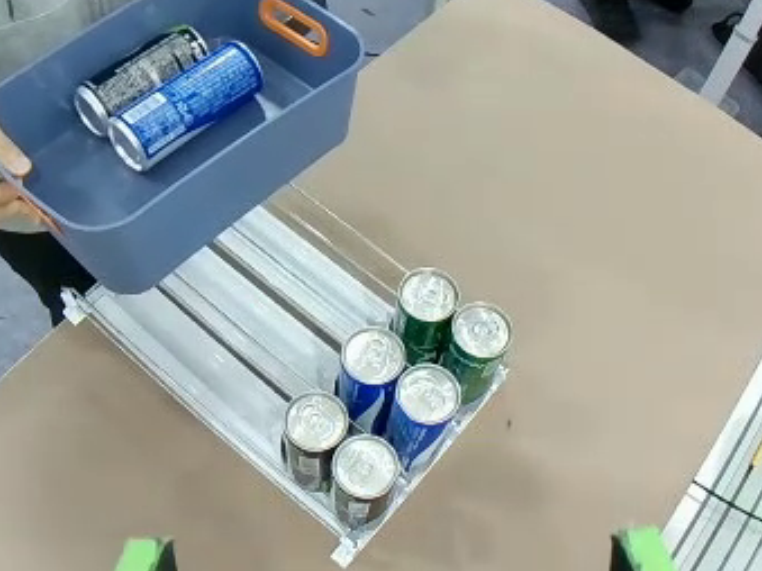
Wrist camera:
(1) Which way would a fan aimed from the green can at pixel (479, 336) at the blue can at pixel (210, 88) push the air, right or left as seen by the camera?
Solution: left
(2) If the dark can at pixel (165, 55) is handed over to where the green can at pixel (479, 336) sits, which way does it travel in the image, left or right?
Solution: right
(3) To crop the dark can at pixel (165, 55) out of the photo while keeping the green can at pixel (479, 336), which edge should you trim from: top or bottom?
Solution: top
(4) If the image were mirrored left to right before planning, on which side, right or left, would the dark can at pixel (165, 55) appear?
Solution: right
